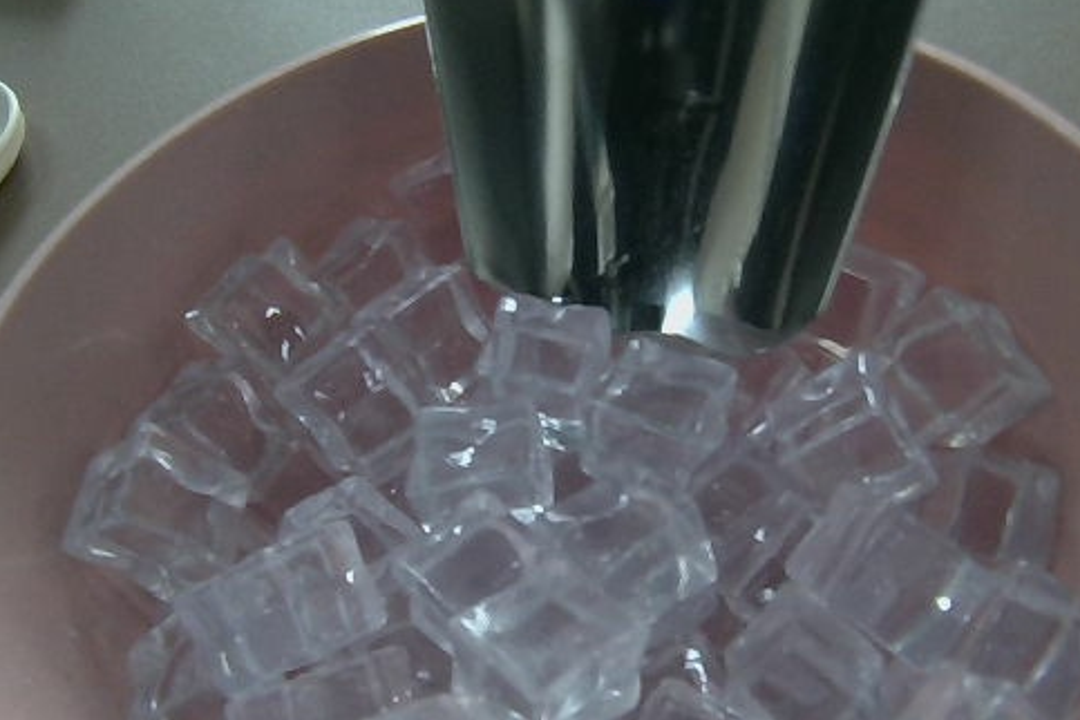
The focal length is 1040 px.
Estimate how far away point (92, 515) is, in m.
0.216
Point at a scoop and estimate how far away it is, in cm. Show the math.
Position in the image: (669, 117)
Edge pixels: (448, 140), (884, 140)
Size in pixels = 884 - 448 = 436 px
True size ~ 5.3 cm
Depth = focal length * true size / size in pixels = 1040 * 5.3 / 436 = 12.6 cm
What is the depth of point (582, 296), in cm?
13.9
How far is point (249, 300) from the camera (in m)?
0.238
